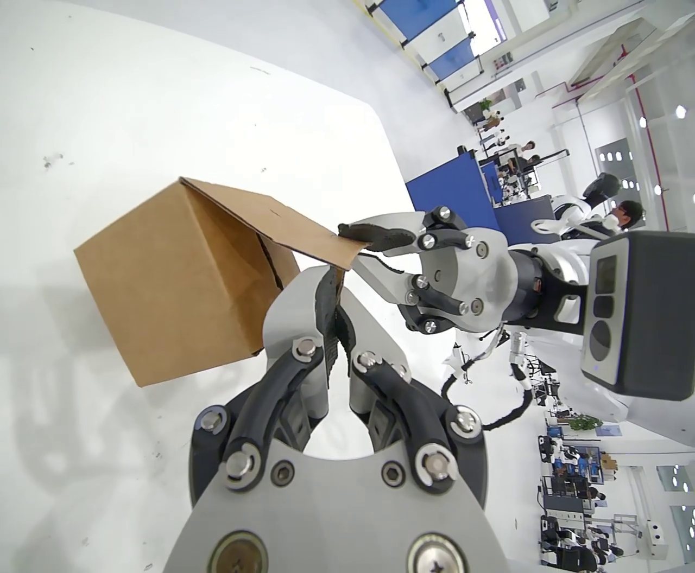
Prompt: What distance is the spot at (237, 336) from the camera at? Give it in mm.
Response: About 119 mm

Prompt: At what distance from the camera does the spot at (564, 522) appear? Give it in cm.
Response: About 437.2 cm

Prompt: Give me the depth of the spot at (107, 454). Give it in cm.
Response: About 13.8 cm

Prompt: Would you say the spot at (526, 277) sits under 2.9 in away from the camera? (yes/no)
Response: No

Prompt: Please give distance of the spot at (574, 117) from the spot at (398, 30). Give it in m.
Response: About 3.977 m

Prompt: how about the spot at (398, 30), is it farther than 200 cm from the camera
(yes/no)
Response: Yes

